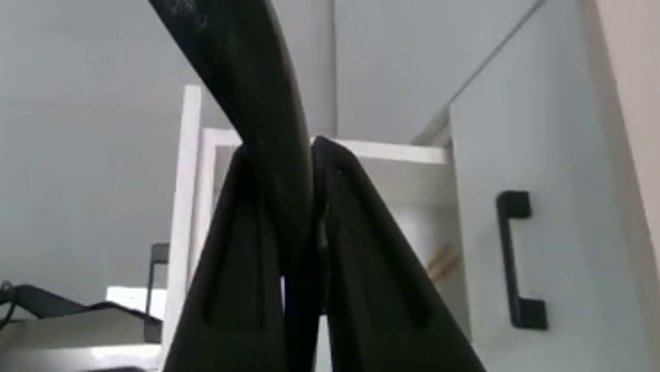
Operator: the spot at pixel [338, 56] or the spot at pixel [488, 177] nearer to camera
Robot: spot at pixel [488, 177]
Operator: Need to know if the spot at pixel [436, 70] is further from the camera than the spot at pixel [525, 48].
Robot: yes
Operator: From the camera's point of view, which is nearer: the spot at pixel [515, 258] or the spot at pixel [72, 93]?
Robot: spot at pixel [515, 258]
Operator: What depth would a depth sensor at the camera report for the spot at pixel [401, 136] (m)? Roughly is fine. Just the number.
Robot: 0.72
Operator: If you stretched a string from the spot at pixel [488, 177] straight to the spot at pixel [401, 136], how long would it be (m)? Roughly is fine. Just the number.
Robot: 0.22
